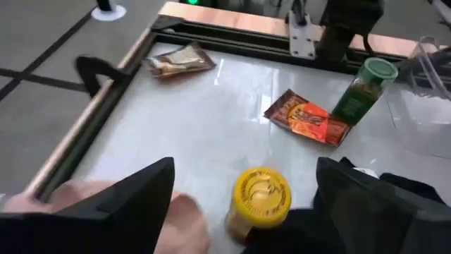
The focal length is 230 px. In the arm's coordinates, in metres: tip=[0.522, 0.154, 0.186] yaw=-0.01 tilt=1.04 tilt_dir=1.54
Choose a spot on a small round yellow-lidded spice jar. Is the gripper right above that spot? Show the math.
Small round yellow-lidded spice jar: pixel (260, 203)
Spot straight below the gripper: (230, 253)
Offset right in the picture: about 0.019 m
Offset up in the picture: about 0.015 m
Picture right, in the arm's axes = (cos(yaw), sin(yaw)) = (cos(-0.01), sin(-0.01)) = (1.000, -0.010)
Picture up, in the arm's axes = (-sin(yaw), cos(yaw)) = (0.010, 1.000)
Move = offset right * picture right + offset up * picture up = 0.019 * (1.000, -0.010) + 0.015 * (0.010, 1.000) = (0.019, 0.015) m
Target = tip + move = (0.522, 0.154) + (0.019, 0.015) = (0.541, 0.169) m
Length of the move = sqrt(0.019^2 + 0.015^2) = 0.024 m
Lined up (within 0.02 m)? 0.024 >= 0.02, so no
